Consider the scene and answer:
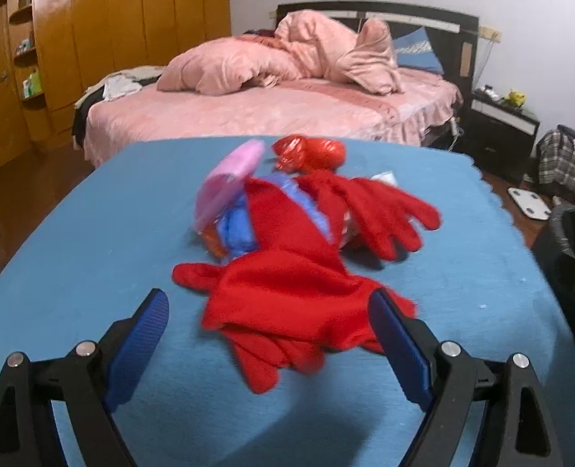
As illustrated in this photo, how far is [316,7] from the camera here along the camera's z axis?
1.93 m

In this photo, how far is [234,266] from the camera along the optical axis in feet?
0.48

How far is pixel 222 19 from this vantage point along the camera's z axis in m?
2.60

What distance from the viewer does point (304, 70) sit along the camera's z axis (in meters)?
1.07

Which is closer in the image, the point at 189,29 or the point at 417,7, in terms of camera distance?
the point at 417,7

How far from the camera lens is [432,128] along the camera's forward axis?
45.85 inches

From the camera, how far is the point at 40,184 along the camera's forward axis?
1.47m

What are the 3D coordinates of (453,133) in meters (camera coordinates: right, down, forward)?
(0.980, -0.568, 1.349)

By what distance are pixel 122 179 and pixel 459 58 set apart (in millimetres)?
2142

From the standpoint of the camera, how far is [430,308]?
7.02 inches

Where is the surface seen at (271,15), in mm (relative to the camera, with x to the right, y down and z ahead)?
(-128, -2318, 2314)

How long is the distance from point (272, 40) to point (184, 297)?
4.204ft

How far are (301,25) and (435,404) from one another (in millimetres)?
1388

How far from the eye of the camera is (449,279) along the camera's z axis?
19.8 centimetres

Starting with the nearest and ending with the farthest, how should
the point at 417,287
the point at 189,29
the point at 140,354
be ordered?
the point at 140,354, the point at 417,287, the point at 189,29

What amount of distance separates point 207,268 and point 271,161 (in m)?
0.20

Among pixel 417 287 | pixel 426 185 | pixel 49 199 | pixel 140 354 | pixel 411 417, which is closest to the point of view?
pixel 140 354

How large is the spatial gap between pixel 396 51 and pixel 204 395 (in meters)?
2.09

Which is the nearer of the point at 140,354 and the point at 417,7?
the point at 140,354

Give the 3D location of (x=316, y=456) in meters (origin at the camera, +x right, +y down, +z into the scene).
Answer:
(0.017, 0.113, 0.108)

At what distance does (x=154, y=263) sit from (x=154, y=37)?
312.7 centimetres

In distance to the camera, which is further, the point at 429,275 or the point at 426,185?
the point at 426,185

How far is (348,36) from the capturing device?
38.24 inches
